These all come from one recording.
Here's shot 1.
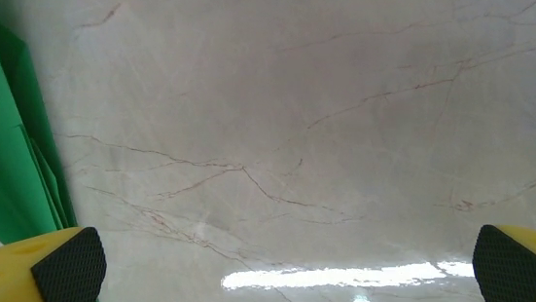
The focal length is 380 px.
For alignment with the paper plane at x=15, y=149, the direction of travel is left.
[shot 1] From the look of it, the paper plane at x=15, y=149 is 0.172 metres from the camera.
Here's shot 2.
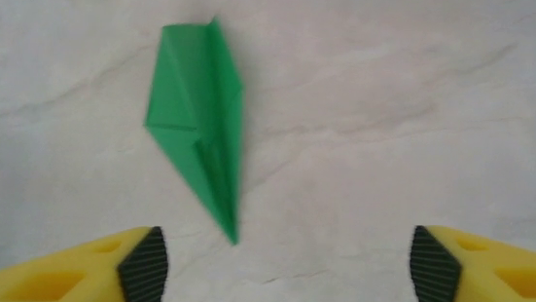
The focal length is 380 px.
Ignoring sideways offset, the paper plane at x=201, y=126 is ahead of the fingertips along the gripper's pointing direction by 0.210 metres.
